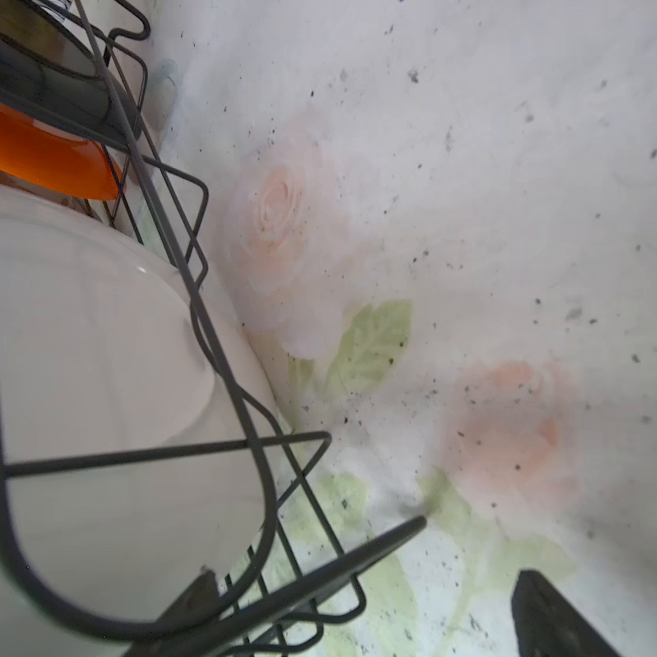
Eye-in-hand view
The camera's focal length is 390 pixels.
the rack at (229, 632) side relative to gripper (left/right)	Left.
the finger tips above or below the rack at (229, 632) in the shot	Above.
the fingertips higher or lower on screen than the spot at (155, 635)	Higher.
